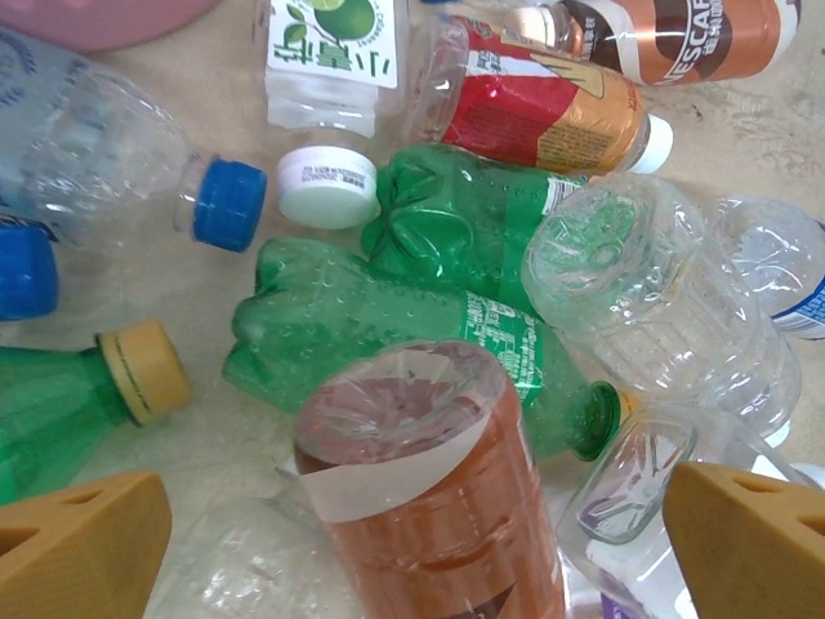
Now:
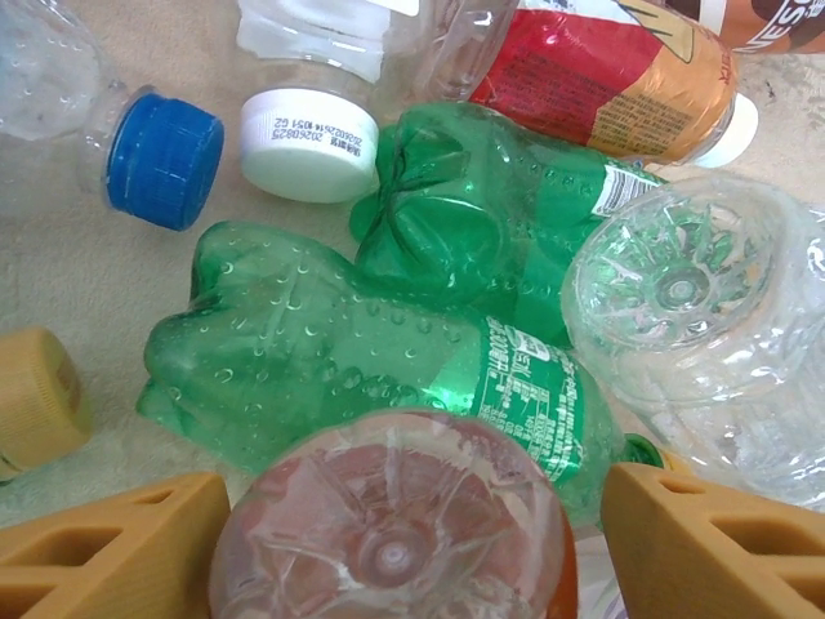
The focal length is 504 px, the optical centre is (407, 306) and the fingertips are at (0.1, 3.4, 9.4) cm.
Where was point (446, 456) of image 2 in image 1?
[435, 363]
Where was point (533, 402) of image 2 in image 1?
[502, 343]
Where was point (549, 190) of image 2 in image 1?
[506, 199]
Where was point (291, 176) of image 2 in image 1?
[317, 207]
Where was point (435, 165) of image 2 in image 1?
[418, 188]
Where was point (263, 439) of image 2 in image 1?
[314, 375]
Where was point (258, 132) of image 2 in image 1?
[291, 178]
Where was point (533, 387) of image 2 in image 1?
[501, 333]
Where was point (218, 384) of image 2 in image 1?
[282, 338]
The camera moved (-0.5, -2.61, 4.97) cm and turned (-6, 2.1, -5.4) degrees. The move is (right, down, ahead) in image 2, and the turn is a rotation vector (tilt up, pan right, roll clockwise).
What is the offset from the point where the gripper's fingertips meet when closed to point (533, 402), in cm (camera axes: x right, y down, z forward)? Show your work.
In image 1: (502, 343)
Lens distortion: small
Without the rotation = (502, 343) rotated by (6, -2.1, 5.4) degrees = (481, 298)
Parallax in y = 298 - 402 = -104 px
Pixels from centre = 298 - 306 = -8 px
Depth = (focal length * move down - pixels from centre * move ahead) / parallax = (504 * (-2.61) - (-8) * 4.97) / (-104) = (-1315.44 - (-39.76)) / (-104) = -1275.68 / (-104) = 12.3 cm
Right of the camera = (x - centre x) * depth / focal length = (533 - 407) * 12.3 / 504 = 3.1 cm
Down from the camera = (y - centre y) * depth / focal length = (402 - 306) * 12.3 / 504 = 2.3 cm
Offset = (right, down, depth) - fingertips = (3.1, 2.3, 12.3) - (0.1, 3.4, 9.4) = (3.0, -1.1, 2.9) cm
If I closed now, would that point be between the fingertips? no
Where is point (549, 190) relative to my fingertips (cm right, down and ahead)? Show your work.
In image 1: (506, 199)
Lens distortion: small
Without the rotation = (506, 199) rotated by (6, -2.1, 5.4) degrees = (502, 153)
Parallax in x = 502 - 549 = -47 px
Pixels from centre = 502 - 407 = 95 px
Depth = (focal length * move right - pixels from centre * move ahead) / parallax = (504 * (-0.5) - 95 * 4.97) / (-47) = (-252 - 472.15) / (-47) = -724.15 / (-47) = 15.4 cm
Right of the camera = (x - centre x) * depth / focal length = (549 - 407) * 15.4 / 504 = 4.3 cm
Down from the camera = (y - centre y) * depth / focal length = (190 - 306) * 15.4 / 504 = -3.5 cm
Offset = (right, down, depth) - fingertips = (4.3, -3.5, 15.4) - (0.1, 3.4, 9.4) = (4.2, -6.9, 6.0) cm
If I closed now, would that point be between the fingertips? no
